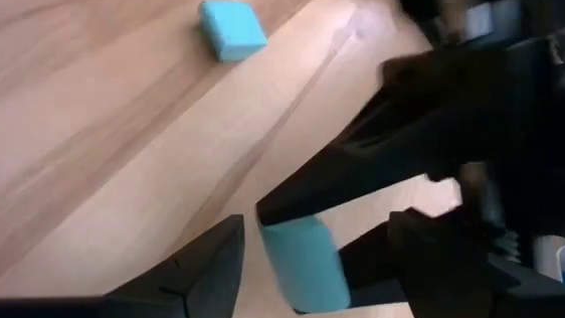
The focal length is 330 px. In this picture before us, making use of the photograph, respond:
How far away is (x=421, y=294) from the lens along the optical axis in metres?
0.077

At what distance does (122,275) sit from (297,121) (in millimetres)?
141

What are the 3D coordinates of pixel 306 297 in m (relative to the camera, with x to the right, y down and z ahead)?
(0.007, 0.044, 0.101)

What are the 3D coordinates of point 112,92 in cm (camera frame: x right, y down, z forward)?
(-7.7, -3.0, 14.7)

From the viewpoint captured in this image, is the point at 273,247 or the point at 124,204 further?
the point at 124,204

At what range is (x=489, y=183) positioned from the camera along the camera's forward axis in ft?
0.393

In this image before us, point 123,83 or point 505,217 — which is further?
point 123,83

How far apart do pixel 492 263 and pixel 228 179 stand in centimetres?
12.6

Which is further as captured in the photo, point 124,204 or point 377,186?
point 124,204

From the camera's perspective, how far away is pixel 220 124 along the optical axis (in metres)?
0.180

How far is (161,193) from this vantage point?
14.6 cm

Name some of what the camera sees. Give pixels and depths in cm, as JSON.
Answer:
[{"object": "cyan block", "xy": [305, 264], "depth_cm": 10.0}]

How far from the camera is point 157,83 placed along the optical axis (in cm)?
16.3

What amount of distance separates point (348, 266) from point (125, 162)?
0.102m

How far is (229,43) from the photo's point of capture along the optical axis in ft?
0.595

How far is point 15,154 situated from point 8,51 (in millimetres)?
42

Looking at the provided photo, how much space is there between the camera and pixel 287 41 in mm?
246

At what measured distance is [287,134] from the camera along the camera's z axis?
212 millimetres
